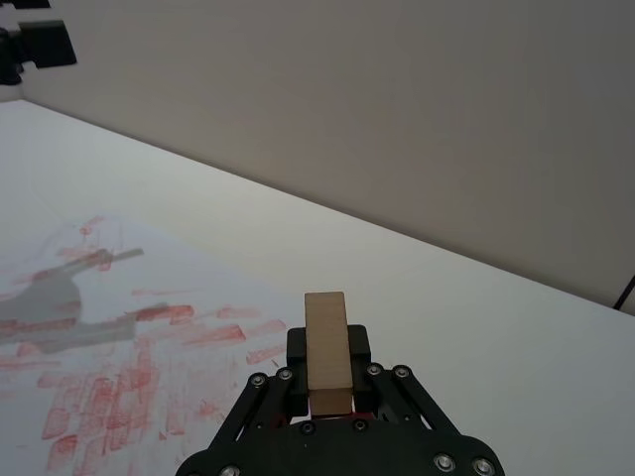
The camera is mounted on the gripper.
Which one's further back, the spot at pixel (x=64, y=230) or the spot at pixel (x=107, y=459)? The spot at pixel (x=64, y=230)
Distance between the spot at pixel (x=270, y=258) and the spot at pixel (x=64, y=230) please About 20 cm
The spot at pixel (x=107, y=459) and the spot at pixel (x=357, y=284): distance? About 21 cm
Camera distance of the spot at pixel (x=366, y=123)? About 40 cm
